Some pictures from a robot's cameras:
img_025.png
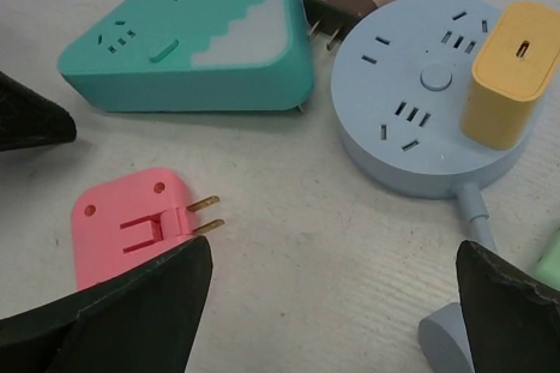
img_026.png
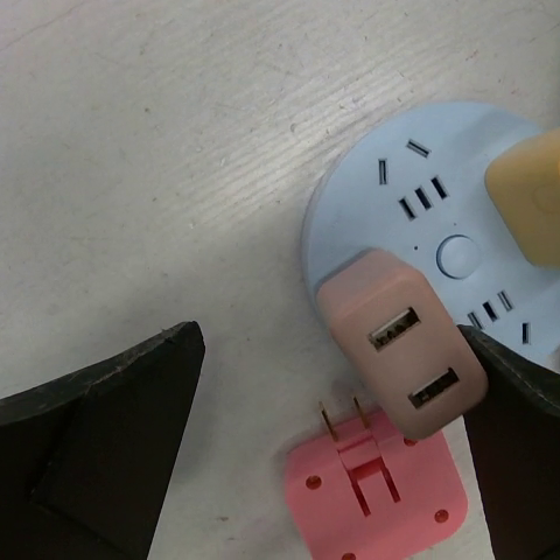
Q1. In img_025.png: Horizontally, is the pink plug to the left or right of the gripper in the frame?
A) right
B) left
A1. B)

